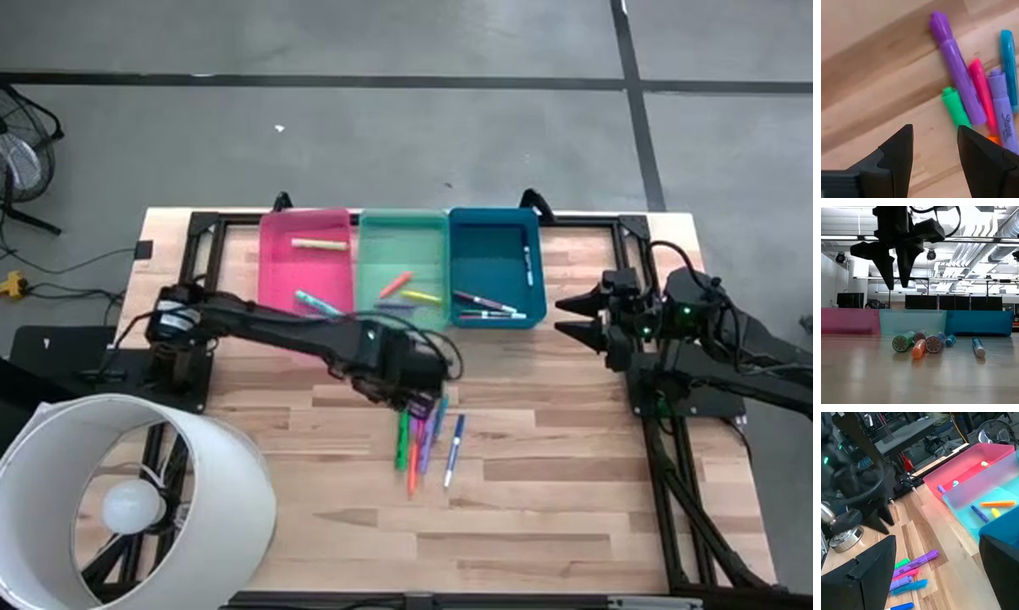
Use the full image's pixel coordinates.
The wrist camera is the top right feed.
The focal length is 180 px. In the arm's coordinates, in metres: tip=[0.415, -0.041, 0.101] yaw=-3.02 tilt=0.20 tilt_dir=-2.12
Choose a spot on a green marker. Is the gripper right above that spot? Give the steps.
Green marker: at (956, 107)
Going straight down, the gripper lands at: (920, 103)
Gap right in the image ≈ 0.034 m
Gap up in the image ≈ -0.001 m
Image right, in the arm's axes = (cos(yaw), sin(yaw)) = (cos(-3.02), sin(-3.02)) = (-0.993, -0.121)
Image up, in the arm's axes = (-sin(yaw), cos(yaw)) = (0.121, -0.993)
Move = gap right * image right + gap up * image up = 0.034 * (-0.993, -0.121) + (-0.001) * (0.121, -0.993) = (-0.034, -0.003) m
New position = tip + move = (0.415, -0.041) + (-0.034, -0.003) = (0.381, -0.044) m
Distance to move = sqrt((-0.034)^2 + (-0.003)^2) = 0.034 m
Lined up (within 0.02 m)? 0.034 >= 0.02, so no
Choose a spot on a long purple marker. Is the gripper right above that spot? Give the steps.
Long purple marker: at (956, 67)
Going straight down, the gripper lands at: (920, 103)
Gap right in the image ≈ 0.032 m
Gap up in the image ≈ 0.039 m
Image right, in the arm's axes = (cos(yaw), sin(yaw)) = (cos(-3.02), sin(-3.02)) = (-0.993, -0.121)
Image up, in the arm's axes = (-sin(yaw), cos(yaw)) = (0.121, -0.993)
Move = gap right * image right + gap up * image up = 0.032 * (-0.993, -0.121) + 0.039 * (0.121, -0.993) = (-0.027, -0.043) m
New position = tip + move = (0.415, -0.041) + (-0.027, -0.043) = (0.388, -0.084) m
Distance to move = sqrt((-0.027)^2 + (-0.043)^2) = 0.051 m
Lined up (within 0.02 m)? 0.051 >= 0.02, so no
